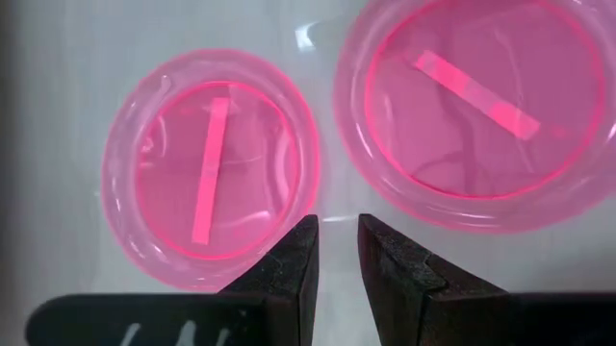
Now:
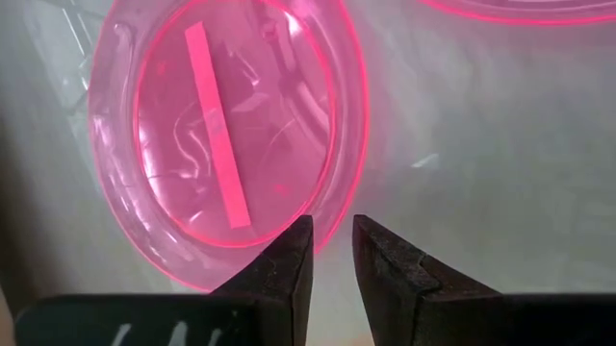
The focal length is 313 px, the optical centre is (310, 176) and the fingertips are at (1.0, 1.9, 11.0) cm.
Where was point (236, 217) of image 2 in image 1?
[198, 235]
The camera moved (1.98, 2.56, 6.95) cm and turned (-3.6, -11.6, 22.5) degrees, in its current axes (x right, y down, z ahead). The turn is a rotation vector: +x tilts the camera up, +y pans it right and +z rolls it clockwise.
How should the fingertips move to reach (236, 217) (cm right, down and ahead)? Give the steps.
In image 1: (198, 235)
Lens distortion: small
Corrected for the turn = (198, 235) rotated by (3.6, 11.6, -22.5) degrees = (290, 238)
Shift in x = 290 - 236 = 54 px
Pixels from centre = 290 - 310 = -20 px
Depth = (focal length * move right - pixels from centre * move ahead) / shift = (313 * 1.98 - (-20) * 6.95) / 54 = (619.74 - (-139)) / 54 = 758.74 / 54 = 14.1 cm
Right of the camera = (x - centre x) * depth / focal length = (236 - 310) * 14.1 / 313 = -3.3 cm
Down from the camera = (y - centre y) * depth / focal length = (217 - 176) * 14.1 / 313 = 1.8 cm
From the fingertips = (right, down, depth) - fingertips = (-3.3, 1.8, 14.1) - (1.0, 1.9, 11.0) = (-4.3, -0.1, 3.1) cm
Between the fingers? no
